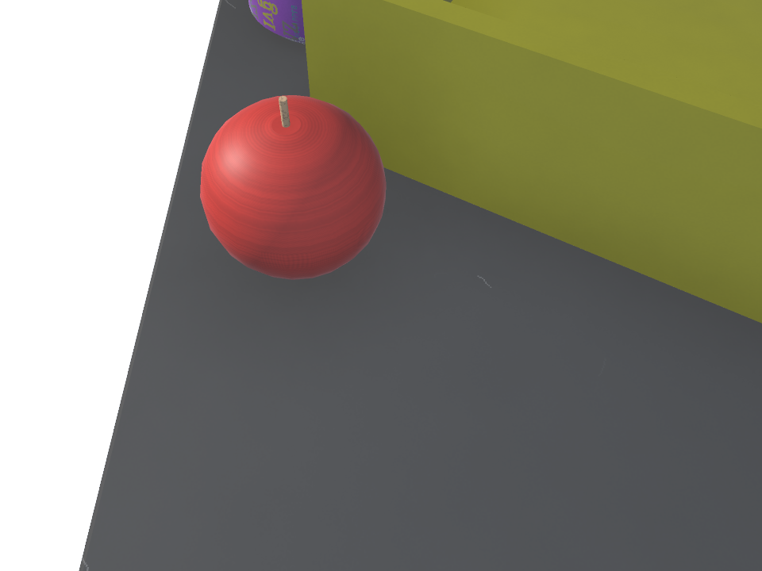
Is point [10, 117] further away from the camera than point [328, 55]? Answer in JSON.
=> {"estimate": true}
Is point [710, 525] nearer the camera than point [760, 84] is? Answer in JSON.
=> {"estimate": true}
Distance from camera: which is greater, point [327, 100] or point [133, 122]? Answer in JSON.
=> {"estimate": "point [133, 122]"}
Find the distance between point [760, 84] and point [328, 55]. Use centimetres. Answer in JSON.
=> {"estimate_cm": 20.0}
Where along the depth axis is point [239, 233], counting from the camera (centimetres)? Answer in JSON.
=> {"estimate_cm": 21.3}
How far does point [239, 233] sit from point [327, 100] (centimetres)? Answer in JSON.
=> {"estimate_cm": 8.2}
